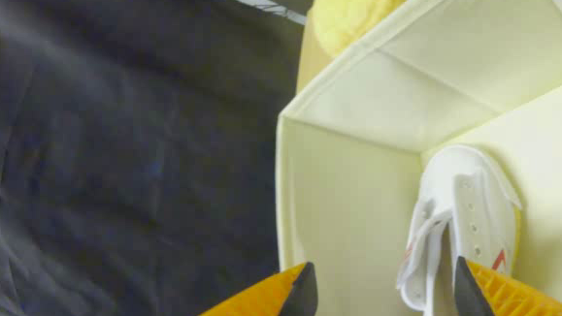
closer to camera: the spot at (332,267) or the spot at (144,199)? the spot at (332,267)
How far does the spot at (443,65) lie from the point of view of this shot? 16.5 centimetres
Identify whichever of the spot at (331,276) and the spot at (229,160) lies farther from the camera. the spot at (229,160)
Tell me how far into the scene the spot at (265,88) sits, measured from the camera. 81.7 centimetres
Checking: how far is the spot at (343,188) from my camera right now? 23.6 centimetres
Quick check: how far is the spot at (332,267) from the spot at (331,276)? 0.8 centimetres
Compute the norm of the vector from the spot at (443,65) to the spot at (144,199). 63.3 centimetres
